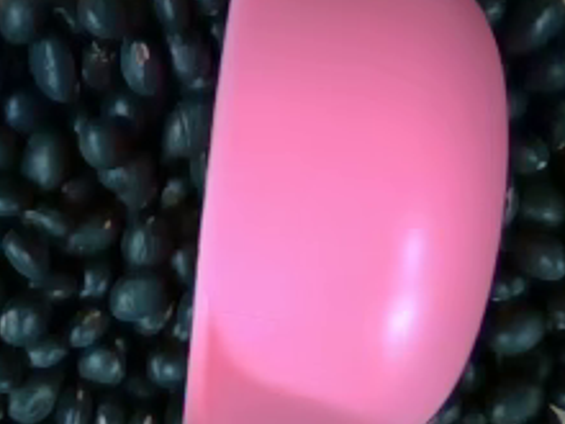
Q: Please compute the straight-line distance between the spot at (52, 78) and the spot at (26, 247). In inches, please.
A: It comes to 1.0 in.
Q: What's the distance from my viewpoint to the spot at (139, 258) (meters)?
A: Roughly 0.130 m from the viewpoint.
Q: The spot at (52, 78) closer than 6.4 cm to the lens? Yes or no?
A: no
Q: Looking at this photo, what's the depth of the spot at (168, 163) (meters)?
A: Around 0.131 m.
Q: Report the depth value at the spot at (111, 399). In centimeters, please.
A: Approximately 13.5 cm.
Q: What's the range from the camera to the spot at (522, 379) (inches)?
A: Somewhere near 5.7 in.
